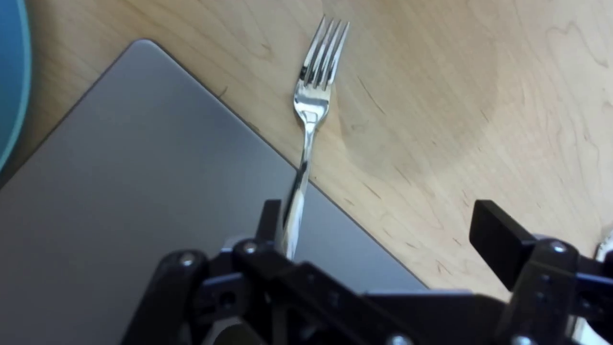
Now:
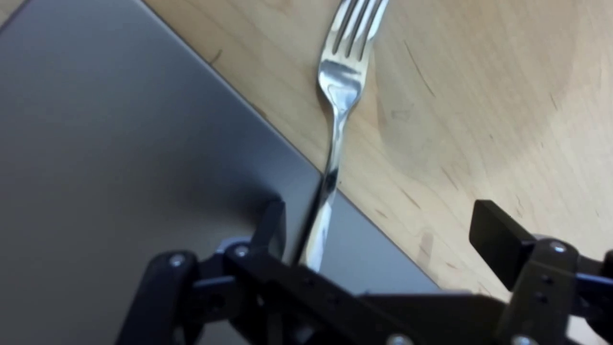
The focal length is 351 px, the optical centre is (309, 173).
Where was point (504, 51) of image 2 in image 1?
[437, 79]
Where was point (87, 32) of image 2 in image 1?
[143, 82]
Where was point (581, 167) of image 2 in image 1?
[517, 167]
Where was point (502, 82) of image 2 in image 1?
[438, 102]
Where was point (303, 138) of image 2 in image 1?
[286, 145]
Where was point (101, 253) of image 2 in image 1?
[147, 224]
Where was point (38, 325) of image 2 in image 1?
[106, 272]
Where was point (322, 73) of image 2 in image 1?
[296, 99]
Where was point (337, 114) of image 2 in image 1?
[308, 127]
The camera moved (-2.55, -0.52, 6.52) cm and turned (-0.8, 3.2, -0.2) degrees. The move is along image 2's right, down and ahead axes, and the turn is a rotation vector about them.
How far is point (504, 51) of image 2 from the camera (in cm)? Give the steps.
In image 1: (437, 79)
Lens distortion: small
Corrected for the turn = (437, 79) rotated by (0.8, -3.2, 0.2) degrees = (416, 76)
Disparity in x = 416 − 504 = -88 px
Pixels from centre = 416 − 309 = 107 px
Depth = (focal length × move right − pixels from centre × move ahead) / disparity = (351 × (-2.55) − 107 × 6.52) / (-88) = (-895.05 − 697.64) / (-88) = -1592.69 / (-88) = 18.1 cm
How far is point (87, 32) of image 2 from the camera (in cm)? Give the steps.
In image 1: (143, 82)
Lens distortion: small
Corrected for the turn = (143, 82) rotated by (0.8, -3.2, 0.2) degrees = (118, 73)
Disparity in y = 73 − 32 = 41 px
Pixels from centre = 73 − 173 = -100 px
Depth = (focal length × move down − pixels from centre × move ahead) / disparity = (351 × (-0.52) − (-100) × 6.52) / 41 = (-182.52 − (-652)) / 41 = 469.48 / 41 = 11.5 cm
